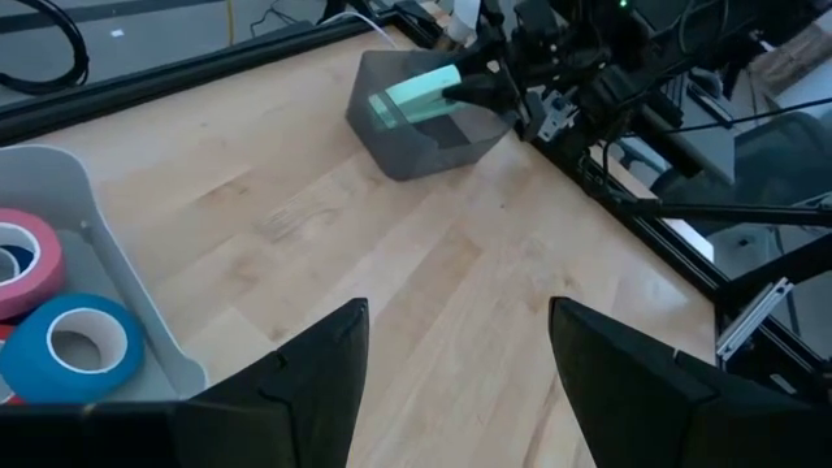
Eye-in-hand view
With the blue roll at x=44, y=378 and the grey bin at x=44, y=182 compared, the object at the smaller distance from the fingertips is the blue roll.
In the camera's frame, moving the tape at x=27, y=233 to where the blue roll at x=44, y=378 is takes 4 cm right, 8 cm down and 3 cm back.
